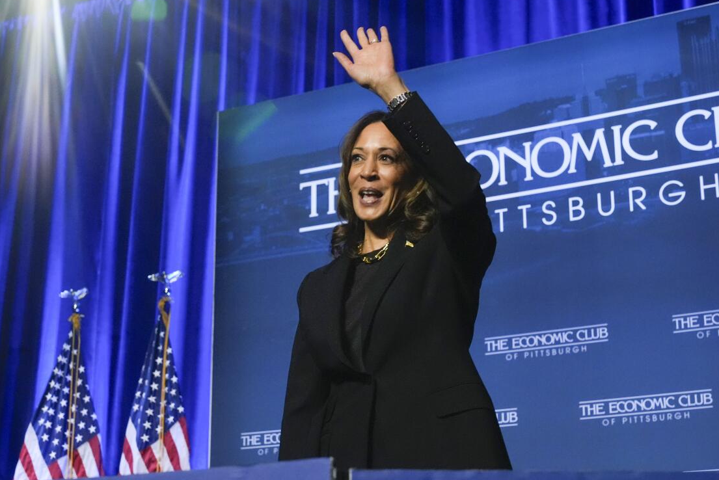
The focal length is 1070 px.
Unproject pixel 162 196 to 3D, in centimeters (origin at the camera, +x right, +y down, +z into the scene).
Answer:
(-100, -22, 540)

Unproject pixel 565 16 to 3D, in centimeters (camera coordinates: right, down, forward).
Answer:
(85, -93, 445)

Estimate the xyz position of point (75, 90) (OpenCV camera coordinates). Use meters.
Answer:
(-1.56, -0.82, 5.85)

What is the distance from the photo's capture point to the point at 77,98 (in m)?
5.83

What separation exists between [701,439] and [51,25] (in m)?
4.34

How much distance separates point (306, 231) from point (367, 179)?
94.1 inches

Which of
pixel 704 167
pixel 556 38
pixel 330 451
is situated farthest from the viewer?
pixel 556 38

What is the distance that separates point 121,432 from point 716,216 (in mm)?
3092

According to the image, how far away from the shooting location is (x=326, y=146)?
4277 mm

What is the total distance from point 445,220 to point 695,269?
6.77 ft

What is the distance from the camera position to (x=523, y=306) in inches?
146

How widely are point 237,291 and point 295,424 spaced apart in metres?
2.76

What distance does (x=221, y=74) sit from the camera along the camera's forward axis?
5324mm

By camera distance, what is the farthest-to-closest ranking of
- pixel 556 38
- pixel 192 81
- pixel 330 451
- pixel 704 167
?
1. pixel 192 81
2. pixel 556 38
3. pixel 704 167
4. pixel 330 451

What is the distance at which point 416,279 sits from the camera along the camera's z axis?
5.25 feet

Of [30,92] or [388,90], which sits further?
[30,92]

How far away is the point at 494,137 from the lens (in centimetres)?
391

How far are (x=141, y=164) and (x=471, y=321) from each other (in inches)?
161

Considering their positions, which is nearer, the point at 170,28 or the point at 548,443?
the point at 548,443

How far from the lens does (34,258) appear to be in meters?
5.73

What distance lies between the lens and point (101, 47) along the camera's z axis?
5.89 metres

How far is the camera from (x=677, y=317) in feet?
11.1

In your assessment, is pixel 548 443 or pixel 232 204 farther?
pixel 232 204
